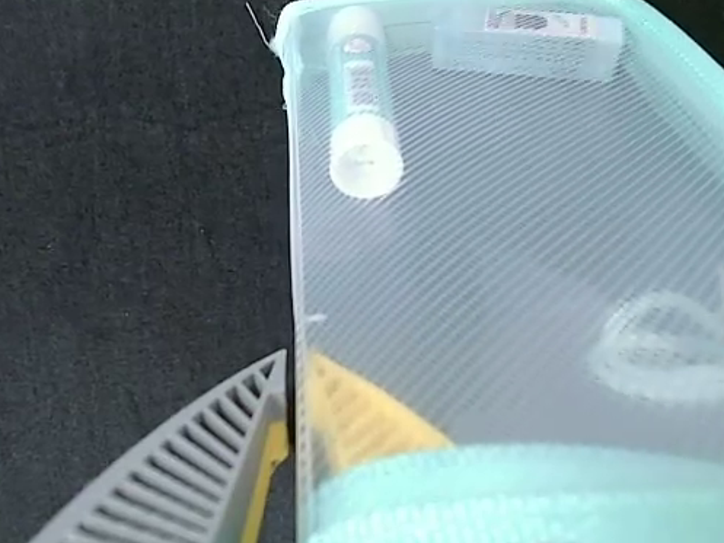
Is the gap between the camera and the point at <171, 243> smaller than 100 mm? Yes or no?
No
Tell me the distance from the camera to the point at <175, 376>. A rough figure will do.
~234 mm
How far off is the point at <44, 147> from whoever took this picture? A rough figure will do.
~213 mm
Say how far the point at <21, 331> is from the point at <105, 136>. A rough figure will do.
~76 mm
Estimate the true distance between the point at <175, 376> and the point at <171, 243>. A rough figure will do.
~48 mm
